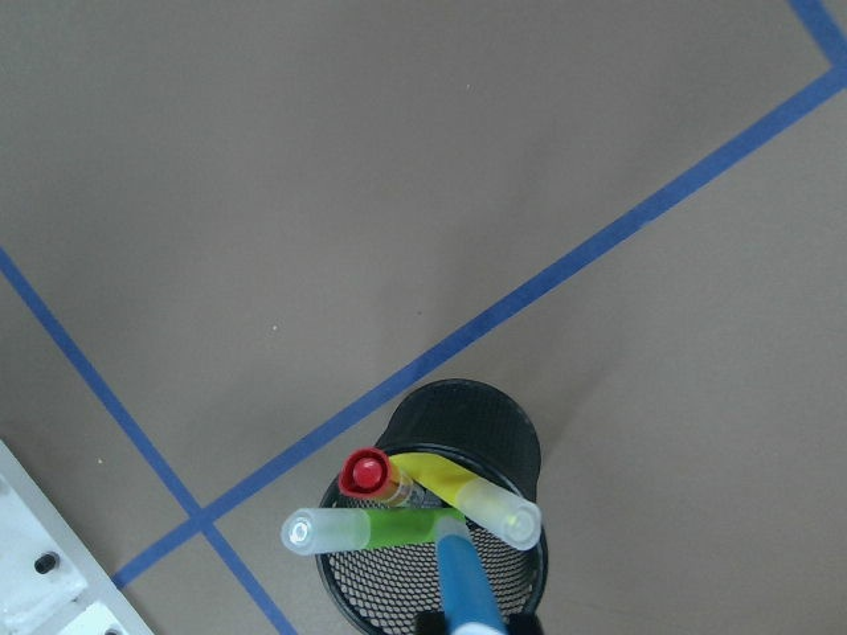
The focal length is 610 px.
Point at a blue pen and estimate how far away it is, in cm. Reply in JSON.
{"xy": [471, 611], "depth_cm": 15.2}
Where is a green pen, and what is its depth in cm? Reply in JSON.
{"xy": [322, 532], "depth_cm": 17.9}
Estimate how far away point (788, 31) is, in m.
0.276
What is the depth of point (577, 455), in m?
0.326
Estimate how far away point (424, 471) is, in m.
0.224
